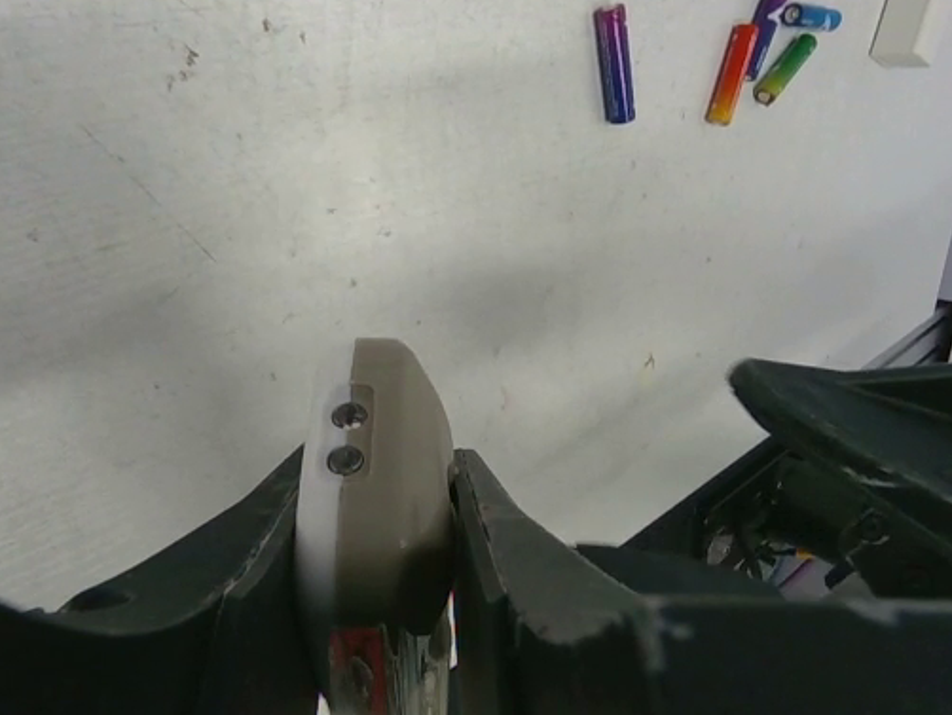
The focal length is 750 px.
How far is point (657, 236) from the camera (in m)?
0.34
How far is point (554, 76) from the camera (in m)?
0.27
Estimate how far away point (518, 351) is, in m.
0.30
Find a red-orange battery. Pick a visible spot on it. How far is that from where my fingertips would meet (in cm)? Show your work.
Where the fingertips would meet: pixel (392, 460), depth: about 14.9 cm
Red-orange battery: pixel (727, 91), depth: about 33.2 cm
Forward = object depth - fingertip depth = 33.2 - 14.9 = 18.3 cm
Right of the fingertips: about 14.4 cm
Down from the fingertips: about -14.4 cm
Straight-line distance = sqrt(forward^2 + right^2 + down^2) = sqrt(18.3^2 + 14.4^2 + (-14.4)^2) = 27.4 cm
